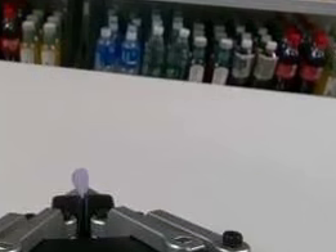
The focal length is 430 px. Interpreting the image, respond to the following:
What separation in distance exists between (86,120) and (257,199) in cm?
19.0

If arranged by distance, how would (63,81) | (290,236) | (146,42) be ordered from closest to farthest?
(290,236)
(63,81)
(146,42)

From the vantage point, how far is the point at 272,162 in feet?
1.45

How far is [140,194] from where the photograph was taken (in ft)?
1.20

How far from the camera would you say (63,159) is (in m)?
0.39

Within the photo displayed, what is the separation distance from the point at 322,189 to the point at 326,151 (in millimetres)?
68

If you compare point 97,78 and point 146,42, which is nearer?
point 97,78

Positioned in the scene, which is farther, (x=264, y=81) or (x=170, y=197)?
(x=264, y=81)

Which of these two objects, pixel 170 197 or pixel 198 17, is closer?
pixel 170 197

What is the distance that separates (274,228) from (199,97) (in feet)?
0.72

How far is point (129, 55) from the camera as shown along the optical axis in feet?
4.52

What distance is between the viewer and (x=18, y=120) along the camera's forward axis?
1.428 ft

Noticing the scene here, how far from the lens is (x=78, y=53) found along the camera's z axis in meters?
1.30

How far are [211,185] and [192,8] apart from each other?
1.25 meters

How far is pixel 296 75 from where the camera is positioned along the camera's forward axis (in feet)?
4.77

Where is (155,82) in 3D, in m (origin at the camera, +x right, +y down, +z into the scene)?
(-0.019, -0.055, 0.552)

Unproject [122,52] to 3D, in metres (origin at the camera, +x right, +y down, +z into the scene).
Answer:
(-0.148, -0.237, 1.371)

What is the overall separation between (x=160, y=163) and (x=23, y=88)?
0.20 m

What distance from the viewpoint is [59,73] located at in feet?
1.76

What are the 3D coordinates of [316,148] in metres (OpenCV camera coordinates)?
(0.150, 0.024, 0.475)

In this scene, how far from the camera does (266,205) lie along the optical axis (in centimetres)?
38.3

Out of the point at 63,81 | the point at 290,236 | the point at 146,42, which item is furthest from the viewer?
the point at 146,42

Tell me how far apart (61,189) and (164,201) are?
0.09m
